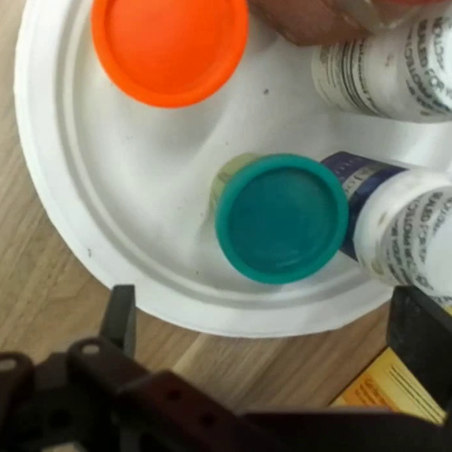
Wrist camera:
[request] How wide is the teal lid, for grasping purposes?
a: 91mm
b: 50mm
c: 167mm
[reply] b
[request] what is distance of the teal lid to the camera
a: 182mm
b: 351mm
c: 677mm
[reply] a
